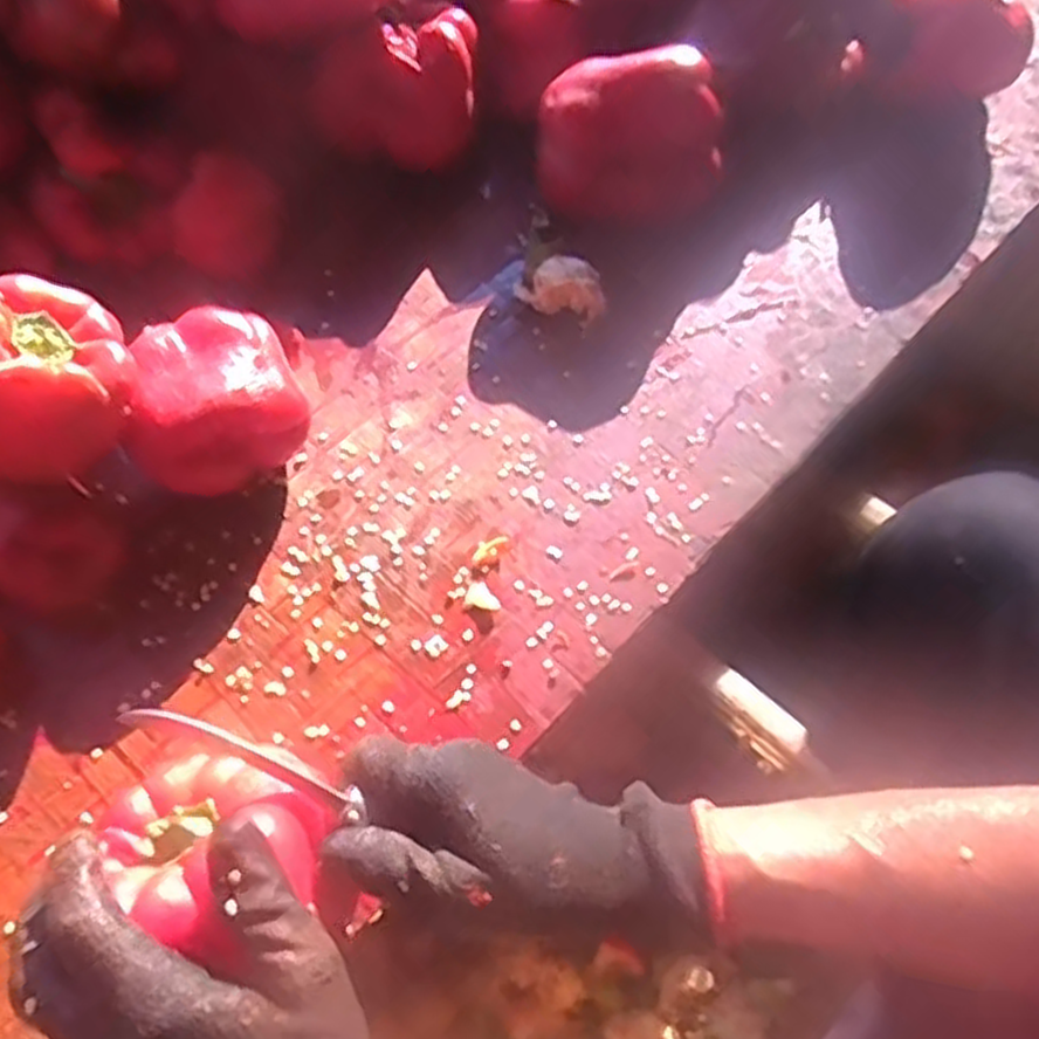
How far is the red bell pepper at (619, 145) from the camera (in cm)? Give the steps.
Edge pixels: (536, 133), (724, 133)
Physical size ≈ 11.2 cm
Size in pixels = 724 − 536 = 188 px
Focal length ≈ 940 px
Distance from the camera = focal length × physical size / size in pixels = 940 × 11.2 / 188 = 56.0 cm
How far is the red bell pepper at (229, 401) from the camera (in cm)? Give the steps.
Edge pixels: (217, 306), (217, 496)
Physical size ≈ 9.8 cm
Size in pixels = 496 − 306 = 190 px
Distance from the camera = focal length × physical size / size in pixels = 940 × 9.8 / 190 = 48.5 cm
